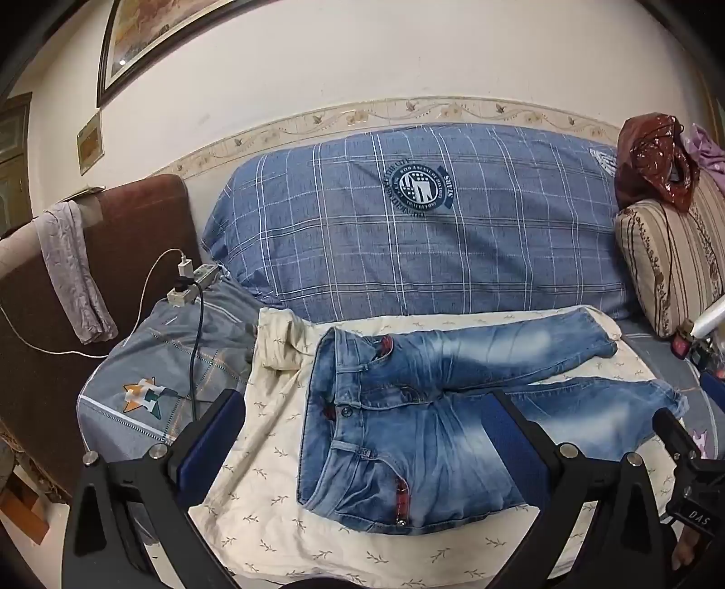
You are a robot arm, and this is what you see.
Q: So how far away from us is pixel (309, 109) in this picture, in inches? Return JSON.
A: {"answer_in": 27.9}
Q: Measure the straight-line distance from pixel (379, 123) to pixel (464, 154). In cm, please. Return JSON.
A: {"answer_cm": 33.6}
